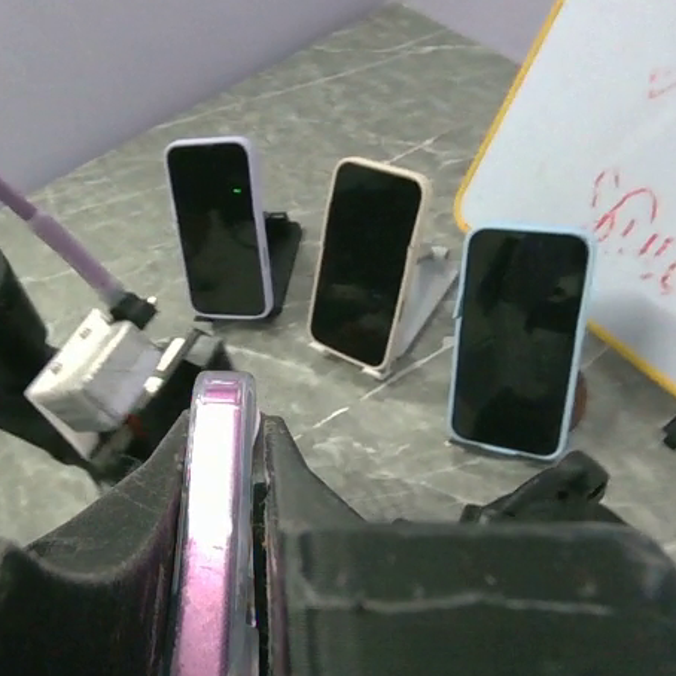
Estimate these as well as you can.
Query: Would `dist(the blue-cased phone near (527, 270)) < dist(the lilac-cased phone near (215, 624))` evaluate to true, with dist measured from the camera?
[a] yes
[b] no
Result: [b] no
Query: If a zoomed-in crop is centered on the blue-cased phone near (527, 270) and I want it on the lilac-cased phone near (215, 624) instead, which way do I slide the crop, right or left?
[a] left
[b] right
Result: [a] left
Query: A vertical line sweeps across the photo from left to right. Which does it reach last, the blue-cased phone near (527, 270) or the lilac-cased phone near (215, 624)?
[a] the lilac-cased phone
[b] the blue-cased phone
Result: [b] the blue-cased phone
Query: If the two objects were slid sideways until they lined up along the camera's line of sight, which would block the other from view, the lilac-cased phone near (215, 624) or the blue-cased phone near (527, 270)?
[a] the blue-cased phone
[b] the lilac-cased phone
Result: [b] the lilac-cased phone
